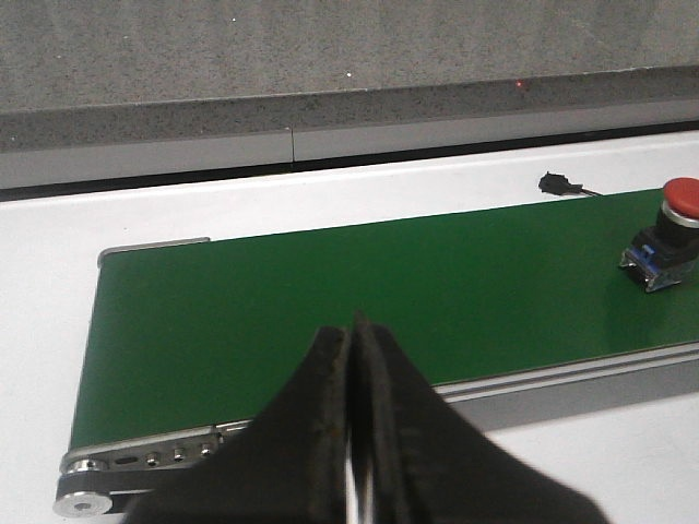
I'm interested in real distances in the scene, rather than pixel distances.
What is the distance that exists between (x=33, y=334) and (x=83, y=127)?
195 millimetres

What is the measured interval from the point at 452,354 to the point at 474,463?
279mm

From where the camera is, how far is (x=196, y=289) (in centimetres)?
36.9

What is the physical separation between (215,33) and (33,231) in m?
0.288

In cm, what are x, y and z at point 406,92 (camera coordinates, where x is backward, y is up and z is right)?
(-53.9, 14.6, 5.7)

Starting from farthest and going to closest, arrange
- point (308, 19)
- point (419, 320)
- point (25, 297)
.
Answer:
1. point (308, 19)
2. point (25, 297)
3. point (419, 320)

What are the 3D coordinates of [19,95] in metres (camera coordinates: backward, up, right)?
(-0.495, 0.130, -0.304)

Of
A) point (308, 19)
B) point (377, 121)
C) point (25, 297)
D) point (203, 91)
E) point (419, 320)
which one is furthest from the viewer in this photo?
point (308, 19)

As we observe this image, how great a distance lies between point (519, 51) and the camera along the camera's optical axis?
23.58 inches

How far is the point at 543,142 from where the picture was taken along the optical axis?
0.635m

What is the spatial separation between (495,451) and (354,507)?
0.076 feet

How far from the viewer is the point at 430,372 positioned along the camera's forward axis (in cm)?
32.7

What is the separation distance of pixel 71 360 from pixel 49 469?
0.272 ft

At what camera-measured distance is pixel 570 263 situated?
15.53 inches

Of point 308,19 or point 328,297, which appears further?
point 308,19

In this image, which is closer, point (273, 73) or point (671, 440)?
point (671, 440)

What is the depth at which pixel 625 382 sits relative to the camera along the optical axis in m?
0.363

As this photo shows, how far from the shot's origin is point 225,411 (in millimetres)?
304

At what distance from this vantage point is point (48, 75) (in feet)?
1.717

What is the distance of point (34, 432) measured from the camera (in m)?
0.361

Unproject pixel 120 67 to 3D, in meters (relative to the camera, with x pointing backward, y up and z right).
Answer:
(-0.541, 0.171, -0.230)

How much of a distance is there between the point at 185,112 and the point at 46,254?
6.99 inches

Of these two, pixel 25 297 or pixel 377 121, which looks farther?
pixel 377 121
